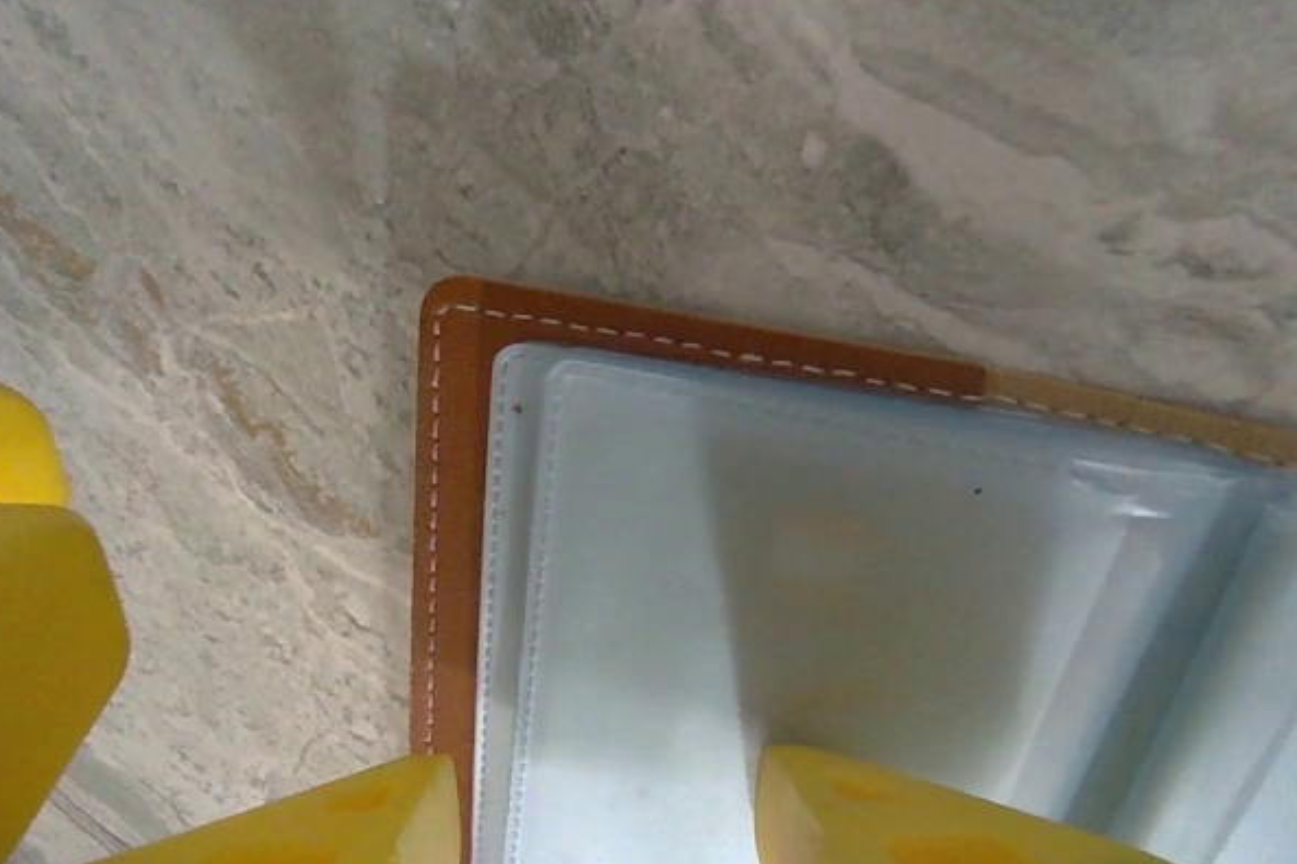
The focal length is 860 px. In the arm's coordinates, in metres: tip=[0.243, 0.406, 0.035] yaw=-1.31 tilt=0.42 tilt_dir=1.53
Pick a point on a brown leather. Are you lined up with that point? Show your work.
Brown leather: pixel (473, 318)
Going straight down, the gripper lands at: (637, 743)
Error right in the image ≈ -0.020 m
Error up in the image ≈ 0.049 m
Image right, in the arm's axes = (cos(yaw), sin(yaw)) = (cos(-1.31), sin(-1.31)) = (0.258, -0.966)
Image up, in the arm's axes = (-sin(yaw), cos(yaw)) = (0.966, 0.258)
Move = error right * image right + error up * image up = -0.020 * (0.258, -0.966) + 0.049 * (0.966, 0.258) = (0.042, 0.032) m
Goal = tip + move = (0.243, 0.406) + (0.042, 0.032) = (0.285, 0.438) m
Distance to move = sqrt(0.042^2 + 0.032^2) = 0.053 m
Lined up (within 0.02 m)? 0.053 >= 0.02, so no
